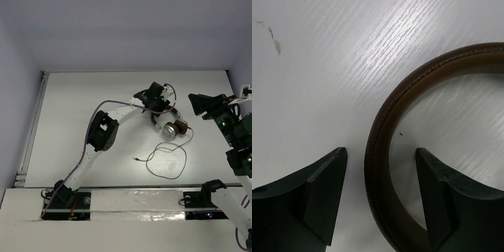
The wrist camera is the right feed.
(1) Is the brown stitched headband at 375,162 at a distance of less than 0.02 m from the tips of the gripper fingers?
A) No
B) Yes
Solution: A)
